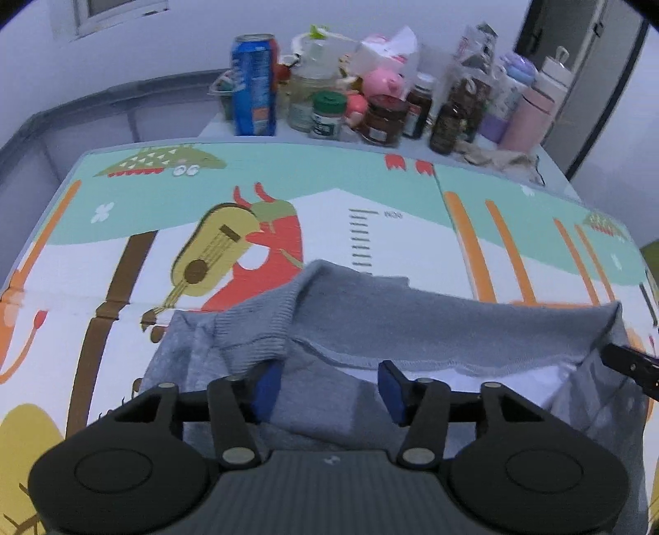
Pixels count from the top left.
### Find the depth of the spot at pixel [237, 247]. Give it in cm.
The depth is 31 cm.

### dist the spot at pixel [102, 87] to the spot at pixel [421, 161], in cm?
Roughly 138 cm in a straight line.

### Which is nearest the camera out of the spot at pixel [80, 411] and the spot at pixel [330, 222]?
The spot at pixel [80, 411] is closer.

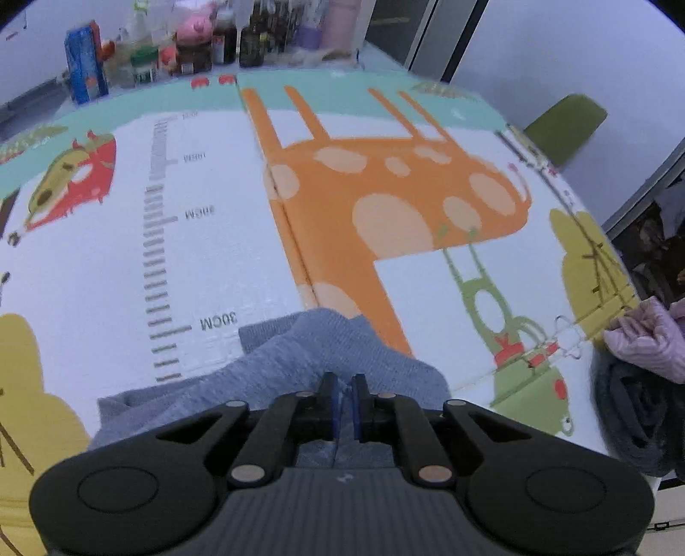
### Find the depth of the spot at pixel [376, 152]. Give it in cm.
The depth is 37 cm.

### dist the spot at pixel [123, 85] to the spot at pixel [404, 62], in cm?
Roughly 186 cm in a straight line.

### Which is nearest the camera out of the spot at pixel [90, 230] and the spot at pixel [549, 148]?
The spot at pixel [90, 230] is closer.

